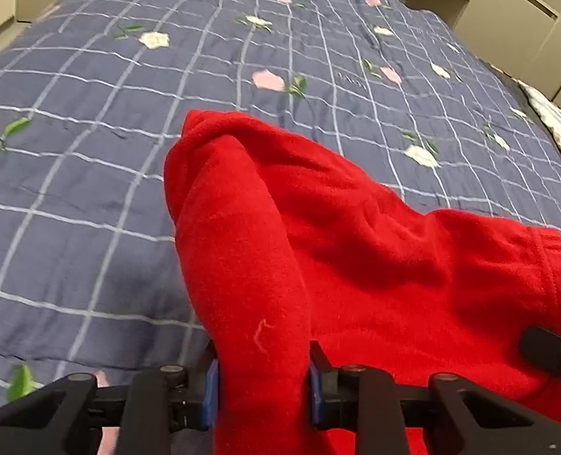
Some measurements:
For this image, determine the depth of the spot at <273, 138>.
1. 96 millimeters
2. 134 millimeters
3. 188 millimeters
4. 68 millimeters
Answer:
3
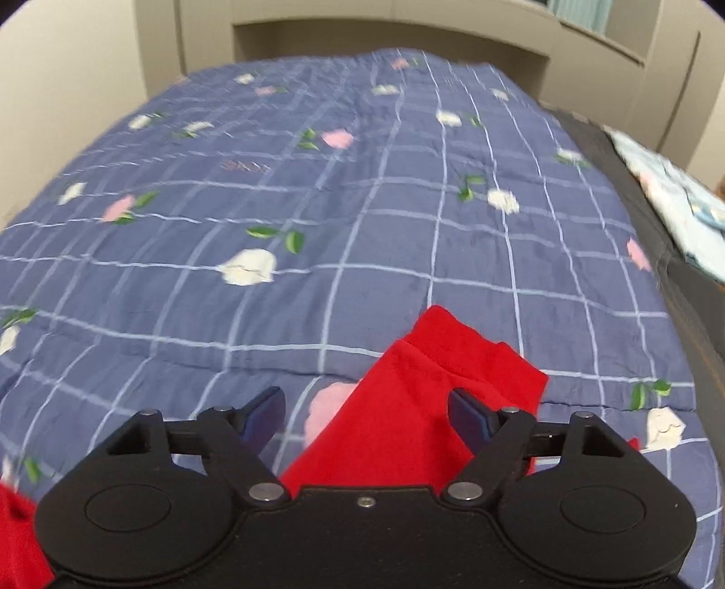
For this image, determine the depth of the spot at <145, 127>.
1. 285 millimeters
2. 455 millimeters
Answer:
2
